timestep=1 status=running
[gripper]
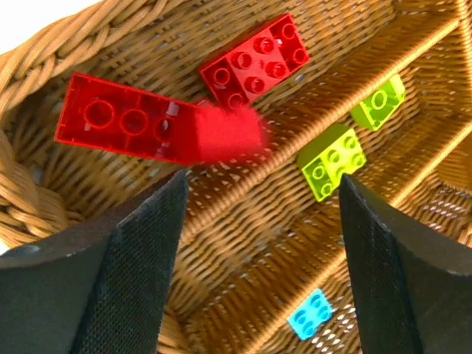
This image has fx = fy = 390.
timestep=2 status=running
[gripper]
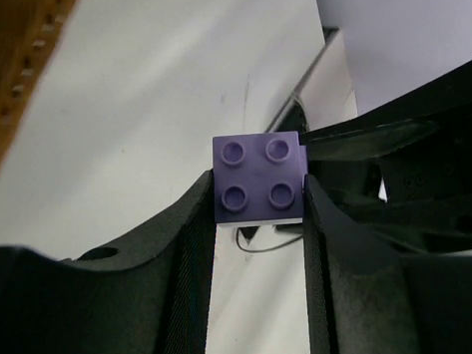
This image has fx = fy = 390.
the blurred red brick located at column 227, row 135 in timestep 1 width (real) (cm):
3
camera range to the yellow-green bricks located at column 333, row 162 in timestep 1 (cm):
27
